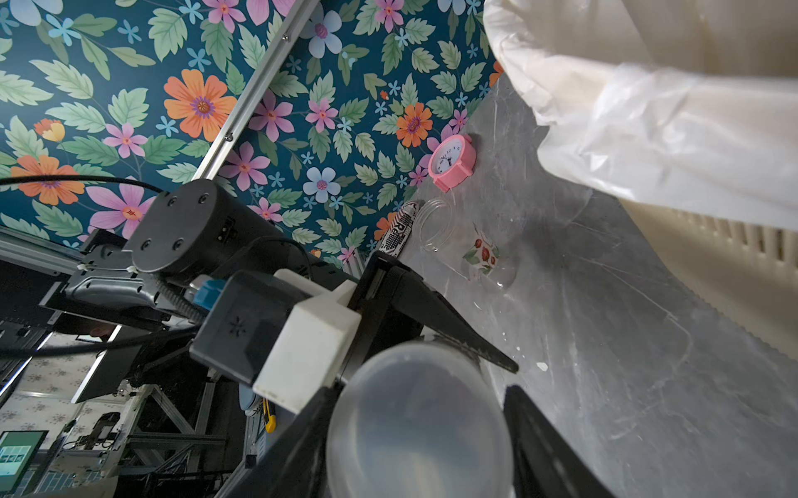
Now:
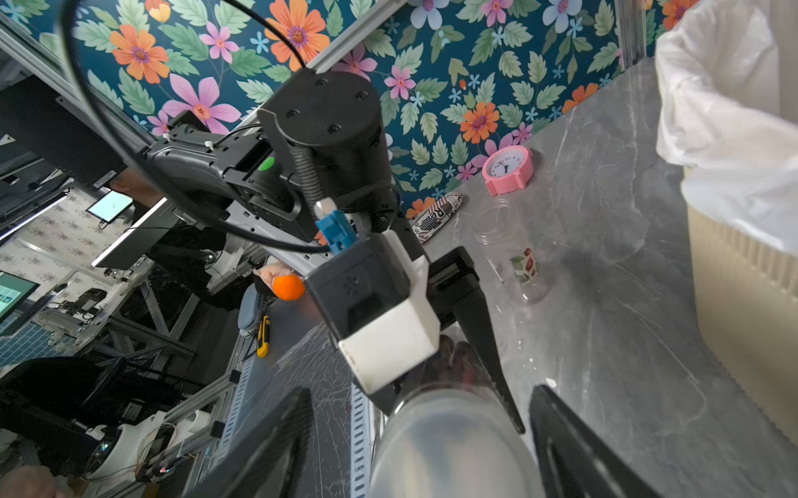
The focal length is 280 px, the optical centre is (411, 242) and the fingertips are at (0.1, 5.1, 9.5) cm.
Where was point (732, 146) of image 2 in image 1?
[562, 98]
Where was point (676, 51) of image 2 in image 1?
[497, 12]
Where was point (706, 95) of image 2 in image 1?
[520, 52]
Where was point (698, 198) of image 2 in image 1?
[551, 162]
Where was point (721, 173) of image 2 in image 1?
[568, 128]
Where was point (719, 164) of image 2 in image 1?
[568, 118]
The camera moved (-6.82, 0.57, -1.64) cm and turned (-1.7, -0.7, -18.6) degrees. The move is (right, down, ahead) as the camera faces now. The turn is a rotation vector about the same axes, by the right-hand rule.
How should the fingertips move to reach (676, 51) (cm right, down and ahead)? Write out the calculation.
Same point in image 1: (497, 12)
Lens distortion: small
With the camera's turn undone = (497, 12) rotated by (1.7, 0.7, 18.6) degrees = (575, 38)
Shift in x = 575 − 676 = -101 px
Pixels from centre = 575 − 411 = 164 px
Depth = (focal length × move right − pixels from centre × move ahead) ÷ shift = (280 × (-6.82) − 164 × (-1.64)) ÷ (-101) = (-1909.6 − (-268.96)) ÷ (-101) = -1640.64 ÷ (-101) = 16.2 cm
Right of the camera ≈ 15.4 cm
Down from the camera ≈ -10.4 cm
From the fingertips = (right, down, depth) − fingertips = (15.4, -10.4, 16.2) − (0.1, 5.1, 9.5) = (15.3, -15.5, 6.7) cm
Between the fingers? no
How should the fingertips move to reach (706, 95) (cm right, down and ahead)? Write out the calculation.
Same point in image 1: (520, 52)
Lens distortion: small
With the camera's turn undone = (520, 52) rotated by (1.7, 0.7, 18.6) degrees = (584, 85)
Shift in x = 584 − 706 = -122 px
Pixels from centre = 584 − 411 = 173 px
Depth = (focal length × move right − pixels from centre × move ahead) ÷ shift = (280 × (-6.82) − 173 × (-1.64)) ÷ (-122) = (-1909.6 − (-283.72)) ÷ (-122) = -1625.88 ÷ (-122) = 13.3 cm
Right of the camera ≈ 14.1 cm
Down from the camera ≈ -6.6 cm
From the fingertips = (right, down, depth) − fingertips = (14.1, -6.6, 13.3) − (0.1, 5.1, 9.5) = (14.0, -11.7, 3.8) cm
Between the fingers? no
